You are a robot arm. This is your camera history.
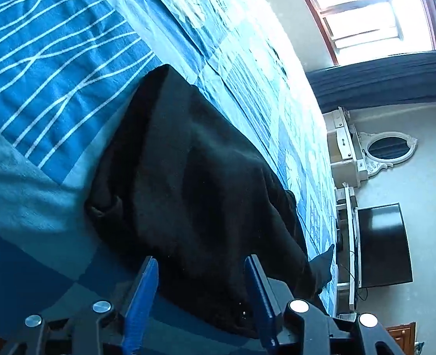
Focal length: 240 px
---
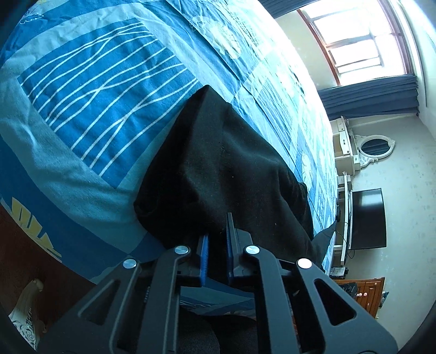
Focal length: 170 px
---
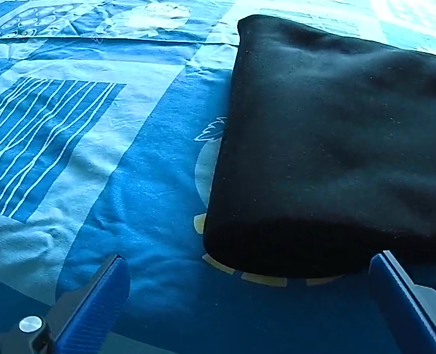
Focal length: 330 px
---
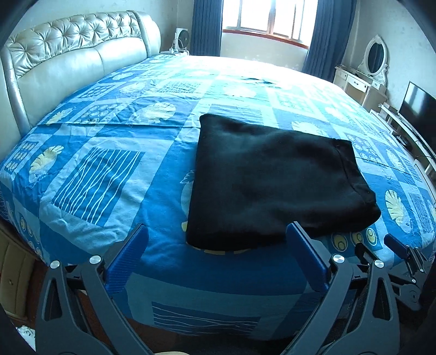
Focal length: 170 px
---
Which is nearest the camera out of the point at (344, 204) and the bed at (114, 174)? The point at (344, 204).
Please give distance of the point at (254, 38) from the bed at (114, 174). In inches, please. 121.3 in.
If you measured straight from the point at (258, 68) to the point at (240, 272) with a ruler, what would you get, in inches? 45.4 in.
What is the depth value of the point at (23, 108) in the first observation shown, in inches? 3.7 in.
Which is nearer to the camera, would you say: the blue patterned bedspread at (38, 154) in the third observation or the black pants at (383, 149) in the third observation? The black pants.
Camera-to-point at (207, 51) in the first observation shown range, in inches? 11.9 in.
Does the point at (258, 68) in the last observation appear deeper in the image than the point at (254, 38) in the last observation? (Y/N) N.
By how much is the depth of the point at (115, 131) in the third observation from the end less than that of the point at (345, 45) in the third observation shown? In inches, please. 4.8 in.
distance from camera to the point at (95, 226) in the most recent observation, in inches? 6.7 in.
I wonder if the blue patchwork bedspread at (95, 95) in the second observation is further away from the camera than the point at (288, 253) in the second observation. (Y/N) N.
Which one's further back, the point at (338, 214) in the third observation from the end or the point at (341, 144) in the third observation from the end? The point at (341, 144) in the third observation from the end.
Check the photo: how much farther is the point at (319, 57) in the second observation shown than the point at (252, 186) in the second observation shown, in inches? 69.2 in.
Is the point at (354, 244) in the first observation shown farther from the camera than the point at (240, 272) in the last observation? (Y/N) Y.
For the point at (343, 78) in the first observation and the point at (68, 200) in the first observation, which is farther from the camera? The point at (343, 78) in the first observation.
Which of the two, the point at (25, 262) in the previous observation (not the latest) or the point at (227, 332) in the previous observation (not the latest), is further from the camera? The point at (25, 262) in the previous observation (not the latest).
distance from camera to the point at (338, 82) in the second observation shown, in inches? 82.2 in.
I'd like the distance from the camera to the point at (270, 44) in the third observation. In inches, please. 9.2 in.
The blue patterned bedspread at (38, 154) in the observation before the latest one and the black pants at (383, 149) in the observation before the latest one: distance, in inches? 9.3 in.
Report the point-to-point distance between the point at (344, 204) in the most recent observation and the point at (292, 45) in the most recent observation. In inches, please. 124.2 in.
